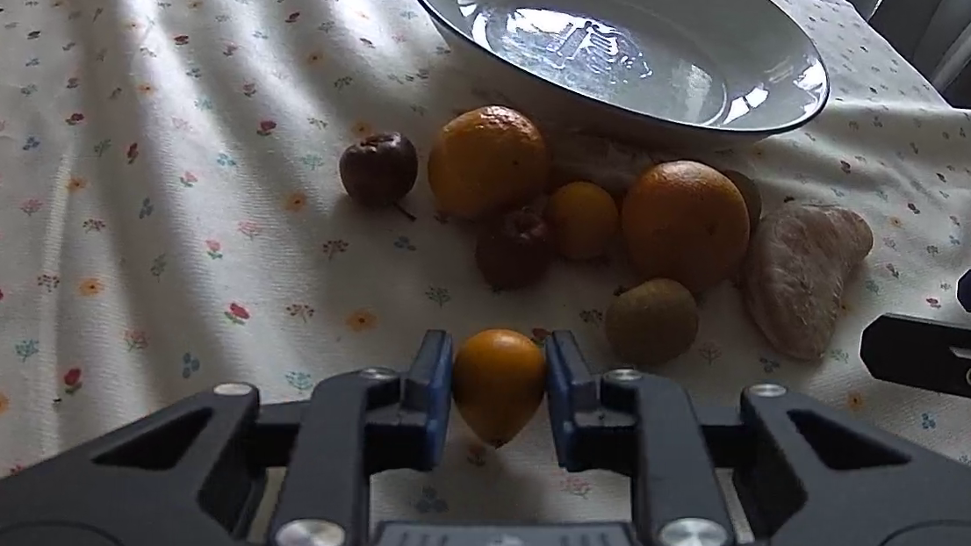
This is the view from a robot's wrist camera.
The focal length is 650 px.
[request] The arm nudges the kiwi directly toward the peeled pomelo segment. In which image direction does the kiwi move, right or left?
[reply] right
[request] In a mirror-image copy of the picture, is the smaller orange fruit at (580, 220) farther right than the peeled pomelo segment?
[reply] yes
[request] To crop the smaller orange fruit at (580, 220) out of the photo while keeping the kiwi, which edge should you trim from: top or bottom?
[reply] top
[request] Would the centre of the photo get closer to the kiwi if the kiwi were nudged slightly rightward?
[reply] no
